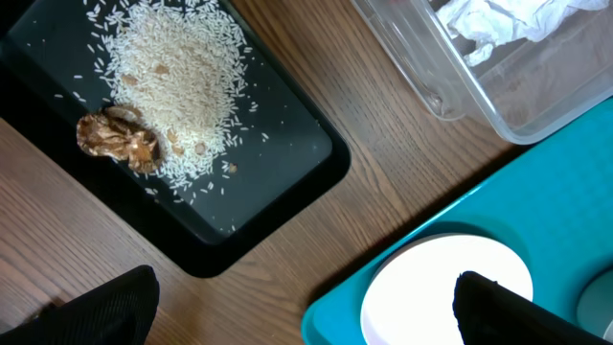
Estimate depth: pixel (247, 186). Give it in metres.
0.301m.
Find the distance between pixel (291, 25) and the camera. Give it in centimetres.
25.6cm.
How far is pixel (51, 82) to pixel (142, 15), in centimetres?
9.9cm.
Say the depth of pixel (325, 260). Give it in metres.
0.334m.
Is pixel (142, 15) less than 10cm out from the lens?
No.
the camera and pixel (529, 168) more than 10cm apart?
Yes.
